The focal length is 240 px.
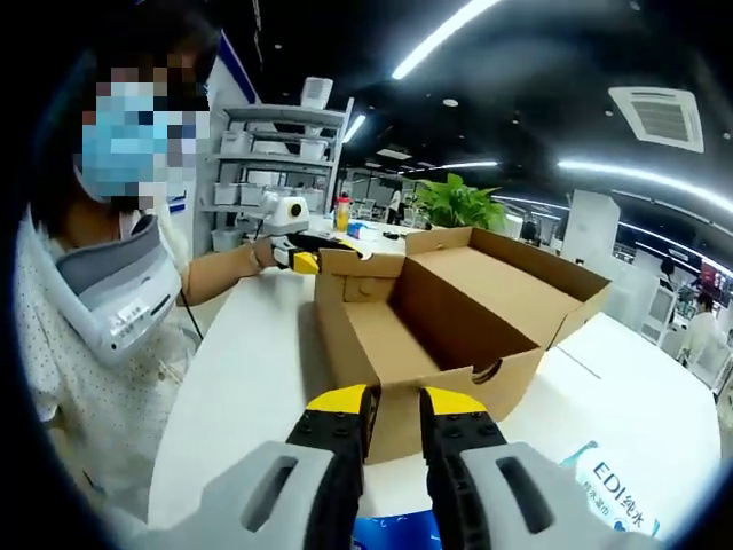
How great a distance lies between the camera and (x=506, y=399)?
0.555 ft

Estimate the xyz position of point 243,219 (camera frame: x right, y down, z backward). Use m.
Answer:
(-2.199, -0.923, -3.148)

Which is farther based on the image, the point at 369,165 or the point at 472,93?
the point at 369,165

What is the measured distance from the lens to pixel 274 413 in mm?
162

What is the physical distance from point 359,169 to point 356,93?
104.89 inches

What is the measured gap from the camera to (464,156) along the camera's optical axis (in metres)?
4.621

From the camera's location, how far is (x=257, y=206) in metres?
2.264

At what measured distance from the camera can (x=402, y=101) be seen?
2951mm

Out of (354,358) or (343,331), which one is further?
(343,331)

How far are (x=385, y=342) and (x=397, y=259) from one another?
0.483 ft

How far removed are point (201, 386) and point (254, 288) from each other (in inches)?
9.59

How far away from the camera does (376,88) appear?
105.91 inches

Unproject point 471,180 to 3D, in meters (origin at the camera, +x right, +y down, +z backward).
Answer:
(2.058, -2.413, -5.275)

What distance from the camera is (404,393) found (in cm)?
11.8

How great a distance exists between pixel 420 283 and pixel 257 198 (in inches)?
100.46

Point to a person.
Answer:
(97, 407)

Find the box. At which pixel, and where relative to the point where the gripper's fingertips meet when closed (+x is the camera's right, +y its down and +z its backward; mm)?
(458, 309), offset (75, -19, -151)

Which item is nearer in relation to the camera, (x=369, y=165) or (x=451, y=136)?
(x=451, y=136)

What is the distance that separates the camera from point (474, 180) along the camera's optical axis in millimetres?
5222
